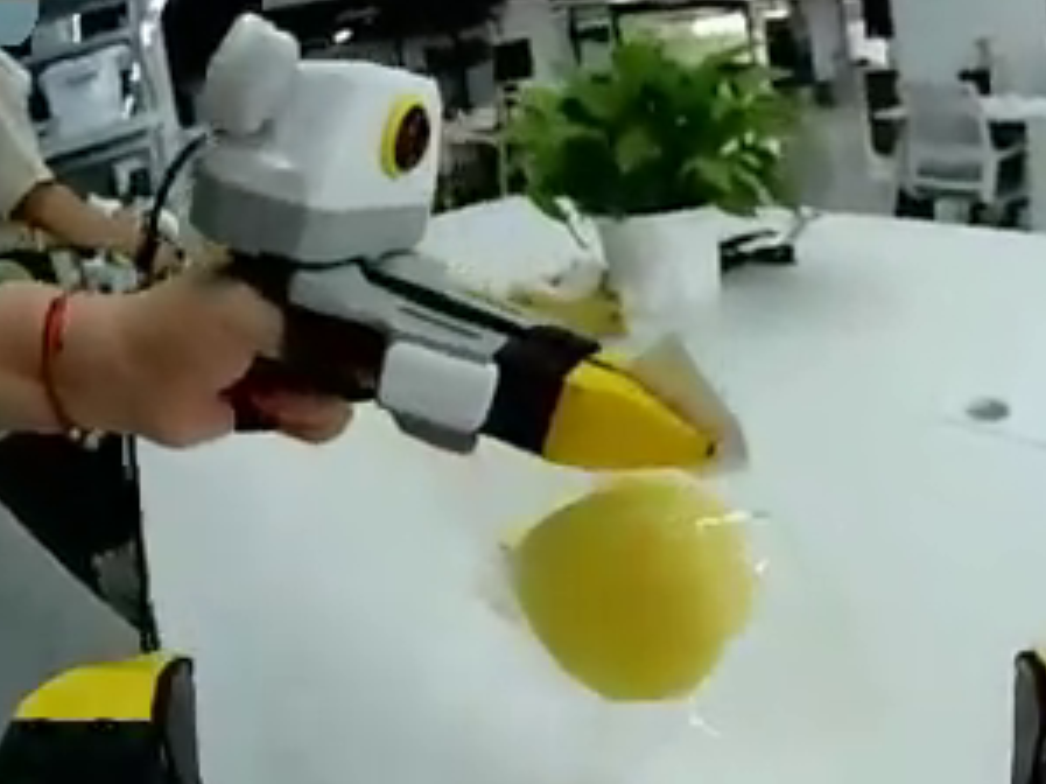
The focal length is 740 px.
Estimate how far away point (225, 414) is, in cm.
24.2
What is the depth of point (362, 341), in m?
0.211
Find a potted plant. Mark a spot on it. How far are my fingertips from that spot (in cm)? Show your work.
Where the fingertips would meet: pixel (664, 643), depth ~ 12.8 cm
Potted plant: pixel (648, 141), depth ~ 76.5 cm
Ahead = object depth - fingertip depth = 76.5 - 12.8 = 63.7 cm
Right of the fingertips ~ 3.7 cm
Down from the fingertips ~ -26.8 cm
Distance = sqrt(ahead**2 + right**2 + down**2) = sqrt(63.7**2 + 3.7**2 + (-26.8)**2) = 69.2 cm
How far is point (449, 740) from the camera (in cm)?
33.0
